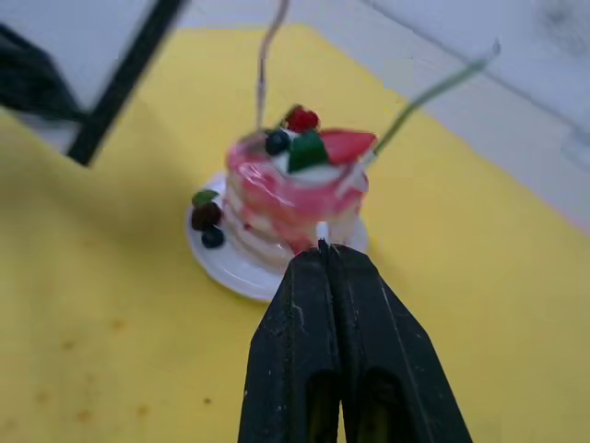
<question>Find the distance between point (315,348) and the camera.
A) 10.1cm B) 3.6cm C) 16.9cm D) 6.1cm</question>
<answer>D</answer>
<question>Find the distance between point (245,308) and the camera.
A) 34.8cm B) 20.4cm</question>
<answer>B</answer>
<question>Find the distance between point (256,135) and the camera.
A) 19.9cm B) 42.2cm</question>
<answer>A</answer>
<question>Find the distance between point (194,201) and the camera.
A) 32.8cm B) 22.9cm</question>
<answer>B</answer>
